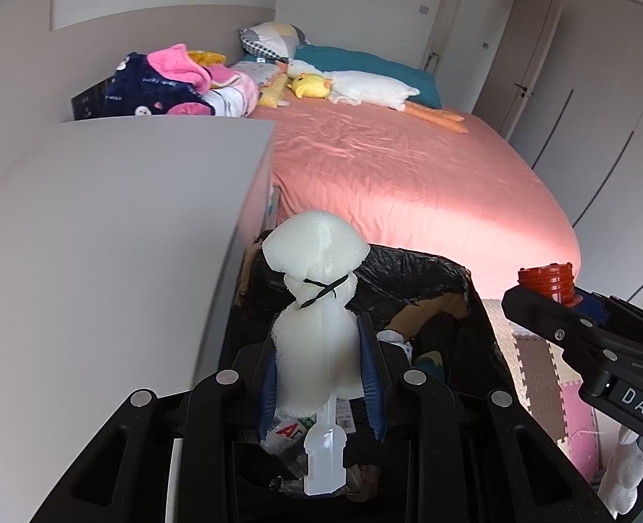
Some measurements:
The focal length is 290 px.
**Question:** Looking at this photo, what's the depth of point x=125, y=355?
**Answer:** 6.1 inches

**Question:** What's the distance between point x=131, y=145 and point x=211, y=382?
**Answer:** 15.5 inches

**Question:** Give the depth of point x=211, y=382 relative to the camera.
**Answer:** 2.9 inches

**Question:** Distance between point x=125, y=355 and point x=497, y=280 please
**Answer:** 51.0 inches

